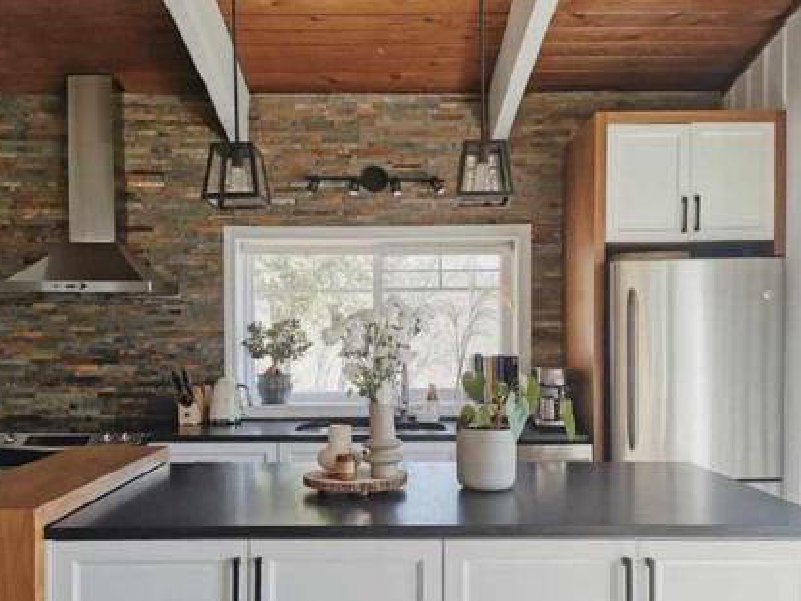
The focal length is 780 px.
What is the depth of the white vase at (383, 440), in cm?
236.9
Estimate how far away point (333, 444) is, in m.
2.404
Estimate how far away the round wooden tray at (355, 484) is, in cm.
226.2
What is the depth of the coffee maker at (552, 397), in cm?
409.4
